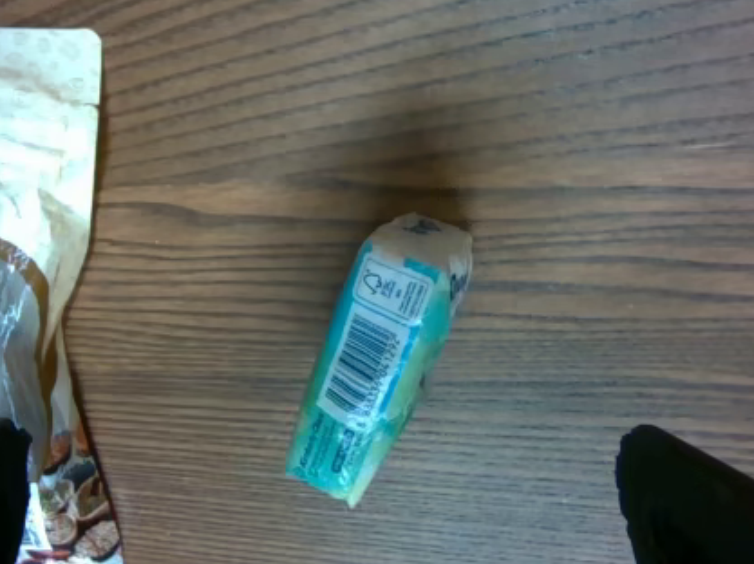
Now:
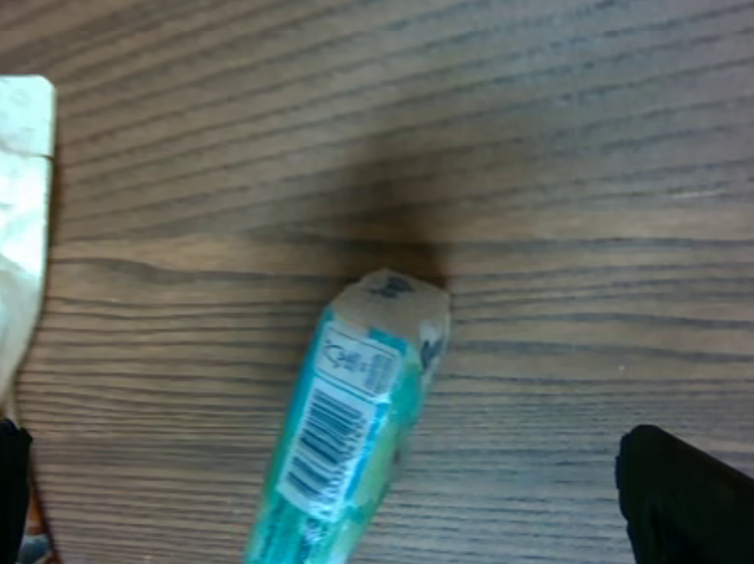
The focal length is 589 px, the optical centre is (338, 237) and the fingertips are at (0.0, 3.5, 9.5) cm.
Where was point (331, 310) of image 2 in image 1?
[369, 242]
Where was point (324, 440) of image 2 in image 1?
[361, 359]
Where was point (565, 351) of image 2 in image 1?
[578, 291]
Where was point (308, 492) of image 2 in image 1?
[346, 406]
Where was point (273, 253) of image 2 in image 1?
[308, 198]
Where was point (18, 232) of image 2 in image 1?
[69, 176]
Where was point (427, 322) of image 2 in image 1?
[455, 257]
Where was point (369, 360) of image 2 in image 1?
[404, 287]
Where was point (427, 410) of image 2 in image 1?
[449, 344]
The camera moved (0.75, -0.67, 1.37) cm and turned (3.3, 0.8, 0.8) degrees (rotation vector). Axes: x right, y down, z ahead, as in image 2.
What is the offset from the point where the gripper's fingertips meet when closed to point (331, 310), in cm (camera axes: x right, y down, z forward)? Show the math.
Match in image 1: (369, 242)
Lens distortion: small
Corrected for the turn = (369, 242) rotated by (-3.3, -0.8, -0.8) degrees = (361, 276)
Shift in y = 276 - 310 = -34 px
Pixels from centre = 276 - 237 = 39 px
Depth = (focal length * move down - pixels from centre * move ahead) / shift = (589 * (-0.67) - 39 * 1.37) / (-34) = (-394.63 - 53.43) / (-34) = -448.06 / (-34) = 13.2 cm
Right of the camera = (x - centre x) * depth / focal length = (331 - 338) * 13.2 / 589 = -0.2 cm
Down from the camera = (y - centre y) * depth / focal length = (310 - 237) * 13.2 / 589 = 1.6 cm
Offset = (right, down, depth) - fingertips = (-0.2, 1.6, 13.2) - (0.0, 3.5, 9.5) = (-0.2, -1.9, 3.7) cm
Would closing now pinch that exact spot? no
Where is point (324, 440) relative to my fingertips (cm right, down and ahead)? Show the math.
Match in image 1: (361, 359)
Lens distortion: small
Corrected for the turn = (361, 359) rotated by (-3.3, -0.8, -0.8) degrees = (355, 394)
Shift in y = 394 - 440 = -46 px
Pixels from centre = 394 - 237 = 157 px
Depth = (focal length * move down - pixels from centre * move ahead) / shift = (589 * (-0.67) - 157 * 1.37) / (-46) = (-394.63 - 215.09) / (-46) = -609.72 / (-46) = 13.3 cm
Right of the camera = (x - centre x) * depth / focal length = (324 - 338) * 13.3 / 589 = -0.3 cm
Down from the camera = (y - centre y) * depth / focal length = (440 - 237) * 13.3 / 589 = 4.6 cm
Offset = (right, down, depth) - fingertips = (-0.3, 4.6, 13.3) - (0.0, 3.5, 9.5) = (-0.3, 1.1, 3.8) cm
Would closing now pinch that exact spot? no
